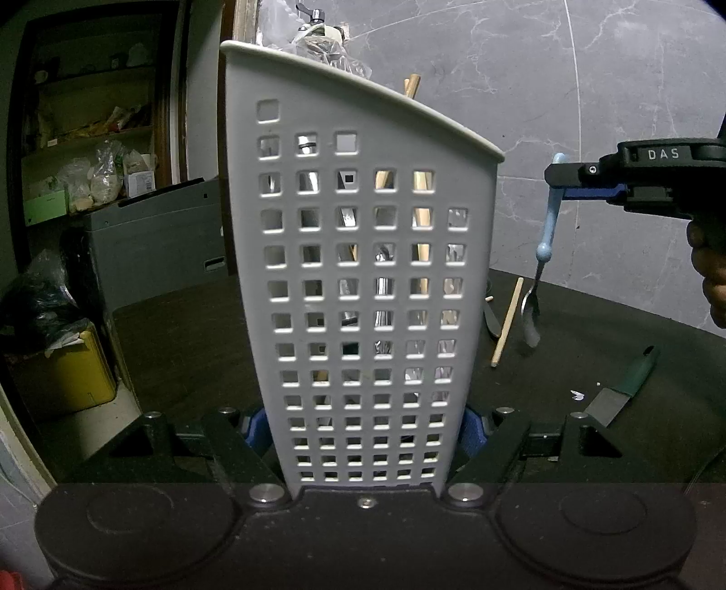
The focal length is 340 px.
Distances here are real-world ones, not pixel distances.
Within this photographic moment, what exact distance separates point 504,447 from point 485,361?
18.7 cm

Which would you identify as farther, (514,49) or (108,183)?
(108,183)

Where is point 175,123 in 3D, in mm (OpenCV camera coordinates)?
(-934, -929, 1387)

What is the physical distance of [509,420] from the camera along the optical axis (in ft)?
0.28

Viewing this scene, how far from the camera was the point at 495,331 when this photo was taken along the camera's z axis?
0.29m

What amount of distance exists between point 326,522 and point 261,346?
42 millimetres

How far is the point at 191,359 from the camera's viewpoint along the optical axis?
26.0cm

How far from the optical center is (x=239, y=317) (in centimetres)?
34.0

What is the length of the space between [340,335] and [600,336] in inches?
12.25

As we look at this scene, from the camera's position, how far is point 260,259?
69mm

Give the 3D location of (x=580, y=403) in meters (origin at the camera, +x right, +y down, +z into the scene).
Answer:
(0.148, 0.065, 0.188)

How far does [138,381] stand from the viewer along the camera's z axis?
0.23 m

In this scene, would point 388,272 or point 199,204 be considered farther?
point 199,204

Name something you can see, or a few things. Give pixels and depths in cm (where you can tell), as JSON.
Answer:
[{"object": "spoon", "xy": [545, 236]}, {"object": "green-handled knife", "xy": [622, 390], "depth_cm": 19.1}, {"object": "white perforated utensil holder", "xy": [245, 272], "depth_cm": 7.1}, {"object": "black table", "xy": [590, 327], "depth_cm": 29.4}, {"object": "loose chopstick", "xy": [508, 322]}, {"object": "grey crate", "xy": [159, 241], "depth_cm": 86.8}]

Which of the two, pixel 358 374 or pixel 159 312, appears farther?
pixel 159 312

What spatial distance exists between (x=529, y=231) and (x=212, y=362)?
1.380 feet

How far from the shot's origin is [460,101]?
0.43 m

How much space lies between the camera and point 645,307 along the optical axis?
323mm
